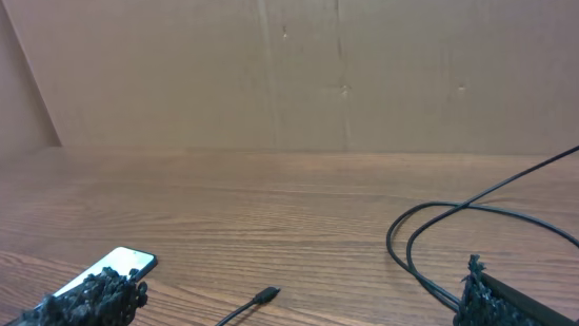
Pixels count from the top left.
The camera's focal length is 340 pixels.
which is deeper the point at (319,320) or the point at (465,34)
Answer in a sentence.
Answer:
It would be the point at (465,34).
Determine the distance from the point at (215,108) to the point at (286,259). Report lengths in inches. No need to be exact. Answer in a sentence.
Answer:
It comes to 17 in.
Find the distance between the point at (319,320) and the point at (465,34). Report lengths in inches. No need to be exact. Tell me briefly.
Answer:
Approximately 18 in.
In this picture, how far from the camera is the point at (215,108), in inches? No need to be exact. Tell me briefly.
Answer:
Maybe 29 in.
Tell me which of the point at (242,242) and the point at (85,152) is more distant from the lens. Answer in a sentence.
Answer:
The point at (85,152) is the more distant one.
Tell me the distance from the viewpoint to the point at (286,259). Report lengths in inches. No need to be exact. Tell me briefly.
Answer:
Maybe 16 in.
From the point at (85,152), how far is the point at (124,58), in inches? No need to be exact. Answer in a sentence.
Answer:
I'd say 11 in.
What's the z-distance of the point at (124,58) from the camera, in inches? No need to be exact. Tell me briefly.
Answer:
Estimated at 30 in.
